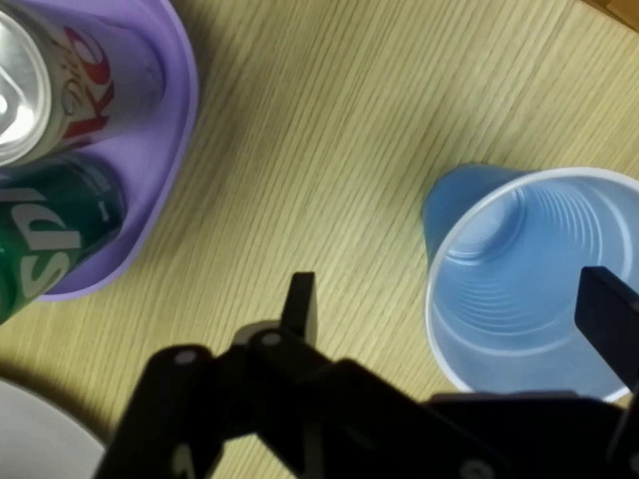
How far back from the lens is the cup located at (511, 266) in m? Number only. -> 0.262
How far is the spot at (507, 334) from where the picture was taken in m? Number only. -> 0.214
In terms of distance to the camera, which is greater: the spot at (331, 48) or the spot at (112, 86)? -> spot at (331, 48)
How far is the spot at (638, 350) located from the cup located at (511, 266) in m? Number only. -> 0.145
